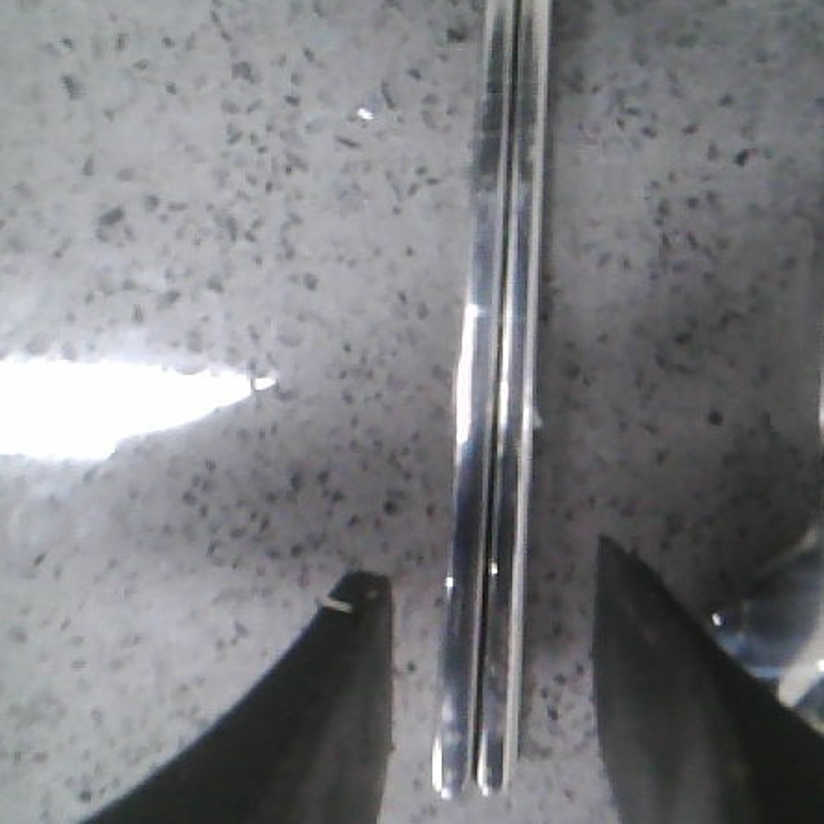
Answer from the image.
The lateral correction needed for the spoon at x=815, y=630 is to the right.
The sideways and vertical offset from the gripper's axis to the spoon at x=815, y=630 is 5.5 cm to the right and 2.5 cm down.
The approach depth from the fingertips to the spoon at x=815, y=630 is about 3.7 cm.
